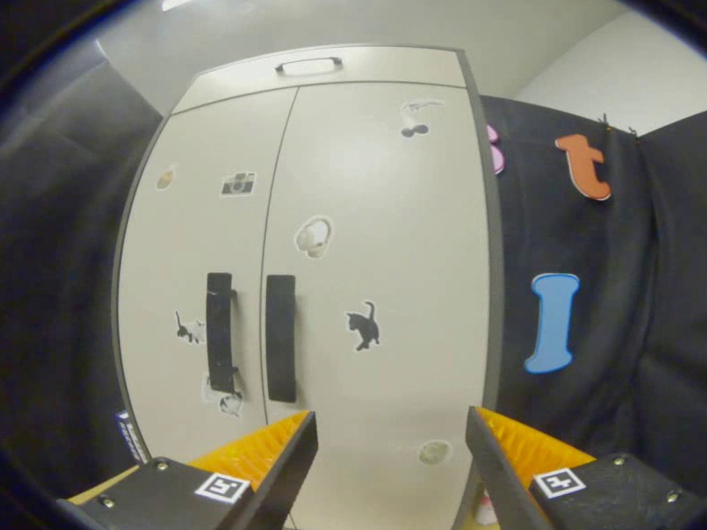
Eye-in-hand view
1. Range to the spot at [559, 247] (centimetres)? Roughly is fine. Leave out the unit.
65
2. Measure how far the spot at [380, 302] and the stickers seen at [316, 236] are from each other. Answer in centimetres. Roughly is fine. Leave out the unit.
12
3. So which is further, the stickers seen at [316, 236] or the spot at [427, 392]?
stickers seen at [316, 236]
